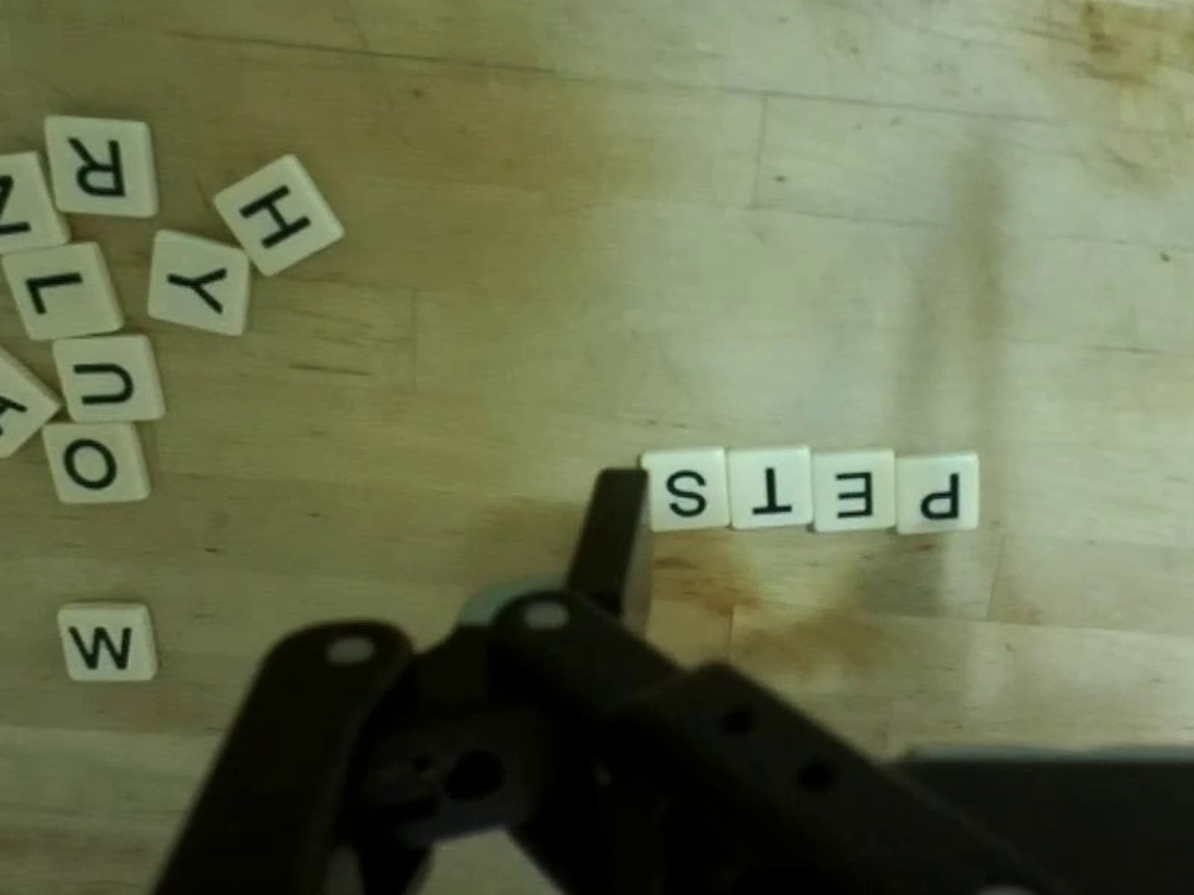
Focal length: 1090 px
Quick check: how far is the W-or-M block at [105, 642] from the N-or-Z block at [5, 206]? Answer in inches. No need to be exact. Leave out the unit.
4
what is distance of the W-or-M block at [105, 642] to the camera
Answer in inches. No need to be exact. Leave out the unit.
10
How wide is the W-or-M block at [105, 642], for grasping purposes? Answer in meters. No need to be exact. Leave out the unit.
0.02
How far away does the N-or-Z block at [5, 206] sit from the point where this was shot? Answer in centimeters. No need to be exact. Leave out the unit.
21
